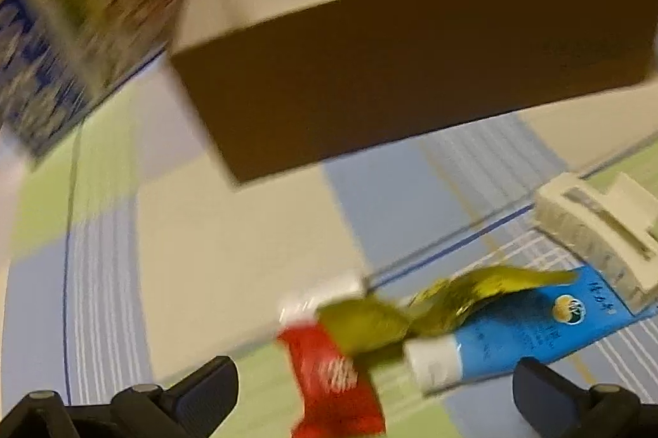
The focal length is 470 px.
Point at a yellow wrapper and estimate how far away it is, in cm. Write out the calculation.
Location: (361, 325)
Edges: (328, 332), (575, 275)
Span in the image = sqrt((575 - 328)^2 + (332 - 275)^2) = 253 px
True span: about 10.9 cm
Depth = focal length * true span / span in the image = 470 * 10.9 / 253 = 20.2 cm
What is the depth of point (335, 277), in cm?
27.8
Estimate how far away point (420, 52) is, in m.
0.270
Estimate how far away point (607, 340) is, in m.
0.229
